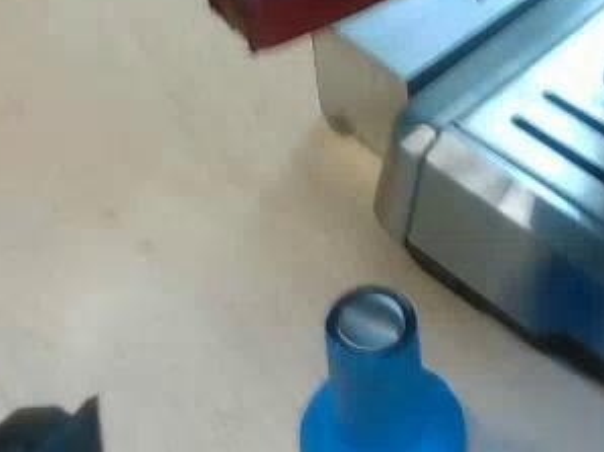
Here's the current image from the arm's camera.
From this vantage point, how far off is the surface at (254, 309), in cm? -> ~41.8 cm
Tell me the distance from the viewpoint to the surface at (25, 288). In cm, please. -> ~43.4 cm
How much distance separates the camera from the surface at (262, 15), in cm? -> ~23.1 cm
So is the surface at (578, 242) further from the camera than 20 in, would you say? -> no
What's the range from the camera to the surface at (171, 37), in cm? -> ~51.2 cm
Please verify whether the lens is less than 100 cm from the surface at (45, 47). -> yes
